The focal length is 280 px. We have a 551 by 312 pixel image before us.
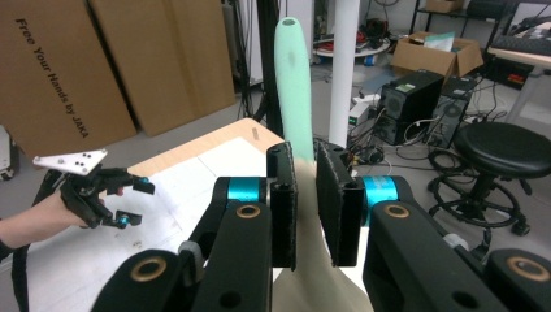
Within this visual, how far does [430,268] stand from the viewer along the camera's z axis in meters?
0.050

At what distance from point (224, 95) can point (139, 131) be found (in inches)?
27.07

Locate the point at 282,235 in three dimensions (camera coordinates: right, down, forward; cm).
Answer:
(0.2, 2.2, 7.6)

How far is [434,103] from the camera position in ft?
5.579

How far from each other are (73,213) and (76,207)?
19mm

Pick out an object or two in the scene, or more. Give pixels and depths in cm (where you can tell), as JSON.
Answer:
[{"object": "white pole", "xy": [341, 72]}, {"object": "green handle", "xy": [290, 85], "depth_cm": 14.5}]

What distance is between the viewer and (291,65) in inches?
5.96

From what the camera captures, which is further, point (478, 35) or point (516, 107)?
point (478, 35)

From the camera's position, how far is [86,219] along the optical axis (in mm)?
432

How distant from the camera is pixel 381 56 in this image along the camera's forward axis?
3069mm

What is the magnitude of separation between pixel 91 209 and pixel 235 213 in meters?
0.473

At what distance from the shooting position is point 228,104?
91.09 inches

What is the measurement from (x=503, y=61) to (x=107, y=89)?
3042 mm

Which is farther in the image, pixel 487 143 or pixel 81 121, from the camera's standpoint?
pixel 81 121

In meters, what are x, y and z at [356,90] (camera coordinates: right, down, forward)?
(0.709, -0.567, 2.454)

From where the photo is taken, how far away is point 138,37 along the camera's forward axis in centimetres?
165.3

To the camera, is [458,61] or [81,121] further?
[458,61]

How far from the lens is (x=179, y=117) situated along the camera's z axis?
207.4 cm
